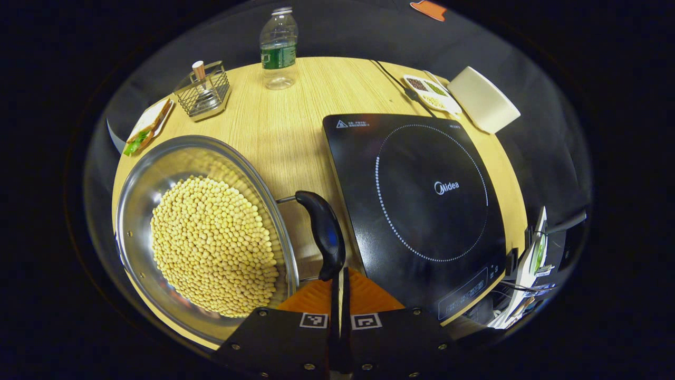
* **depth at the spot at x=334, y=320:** 63 mm
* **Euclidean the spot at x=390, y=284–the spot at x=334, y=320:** 89 mm
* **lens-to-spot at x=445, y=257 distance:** 144 mm
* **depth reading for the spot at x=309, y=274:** 165 mm
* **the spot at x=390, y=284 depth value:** 132 mm
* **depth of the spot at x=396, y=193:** 162 mm
